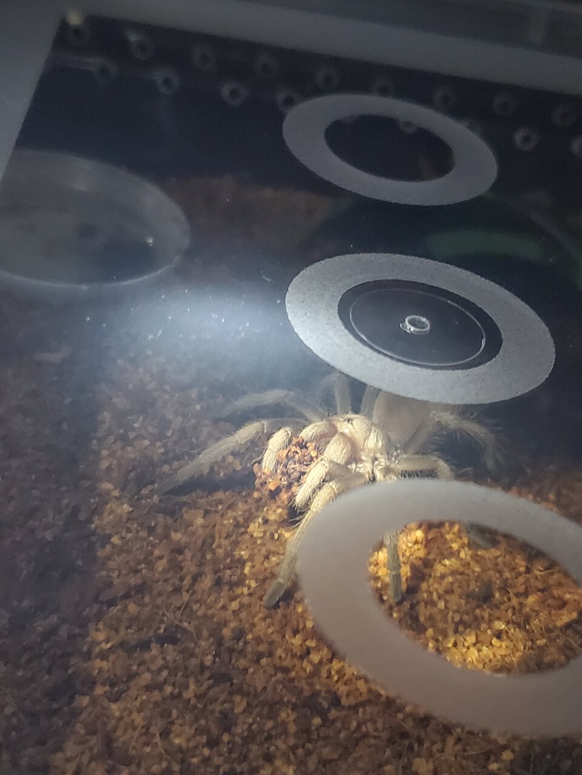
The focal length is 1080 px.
For this image, is the camera closer to the white plastic ring near x=413, y=379 or not, when compared with the surface at x=111, y=19?
a. Yes
b. No
a. Yes

farther from camera: the surface at x=412, y=119 or the surface at x=446, y=390?
a. the surface at x=412, y=119
b. the surface at x=446, y=390
a. the surface at x=412, y=119

How far does the camera sit from the surface at x=558, y=293?
a. 0.316 m
b. 0.696 m
a. 0.316 m

